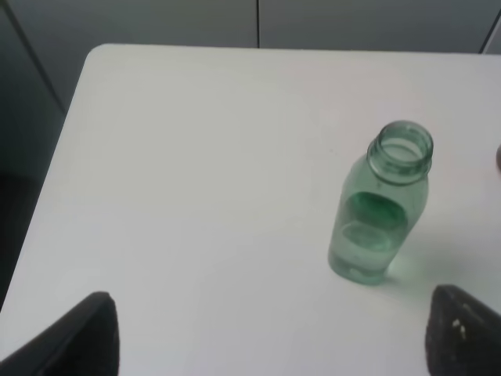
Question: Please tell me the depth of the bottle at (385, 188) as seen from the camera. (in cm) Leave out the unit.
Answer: 36.3

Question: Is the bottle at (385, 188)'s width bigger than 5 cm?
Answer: Yes.

